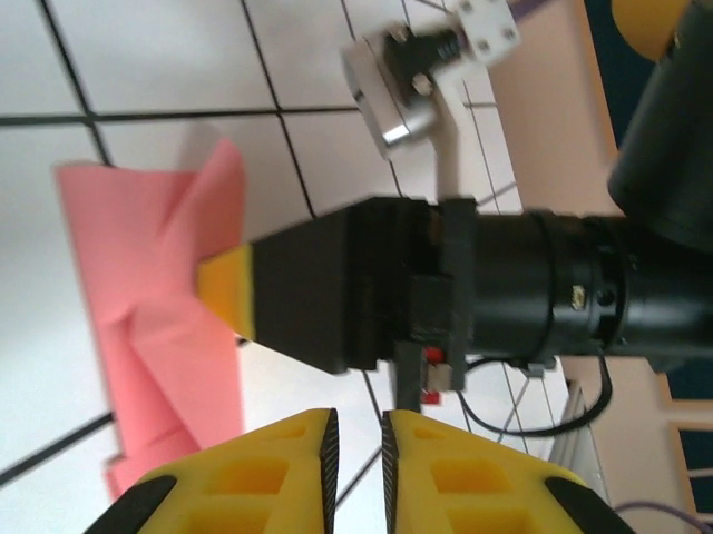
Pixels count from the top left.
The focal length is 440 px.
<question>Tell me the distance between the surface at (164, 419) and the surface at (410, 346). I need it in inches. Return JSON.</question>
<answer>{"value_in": 3.8}</answer>
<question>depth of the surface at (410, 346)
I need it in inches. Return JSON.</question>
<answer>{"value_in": 5.2}</answer>
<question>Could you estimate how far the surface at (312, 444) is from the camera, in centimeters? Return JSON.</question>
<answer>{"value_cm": 7.4}</answer>
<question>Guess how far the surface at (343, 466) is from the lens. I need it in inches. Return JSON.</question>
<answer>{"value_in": 9.1}</answer>
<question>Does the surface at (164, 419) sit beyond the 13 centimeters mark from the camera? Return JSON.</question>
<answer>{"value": true}</answer>
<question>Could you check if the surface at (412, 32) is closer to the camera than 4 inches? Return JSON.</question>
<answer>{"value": false}</answer>
